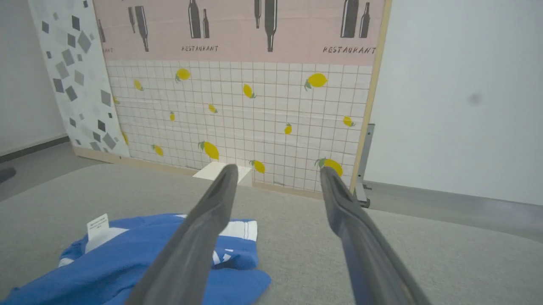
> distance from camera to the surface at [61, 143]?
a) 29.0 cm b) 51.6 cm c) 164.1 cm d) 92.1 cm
c
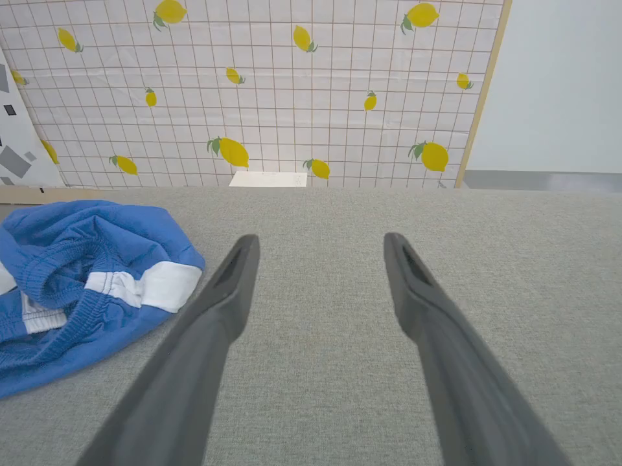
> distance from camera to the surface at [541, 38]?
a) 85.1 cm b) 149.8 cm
a
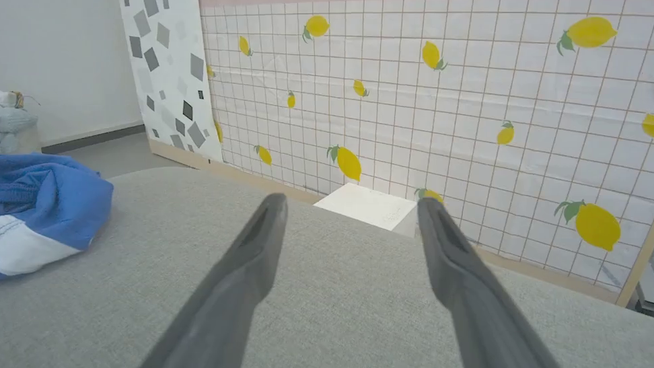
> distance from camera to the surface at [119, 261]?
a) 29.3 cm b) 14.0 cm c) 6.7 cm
a
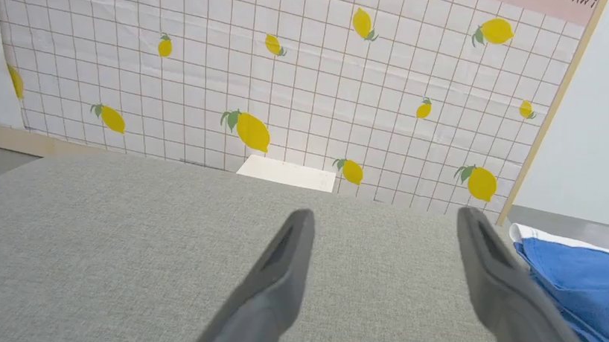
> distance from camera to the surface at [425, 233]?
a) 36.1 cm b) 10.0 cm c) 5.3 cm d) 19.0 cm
a
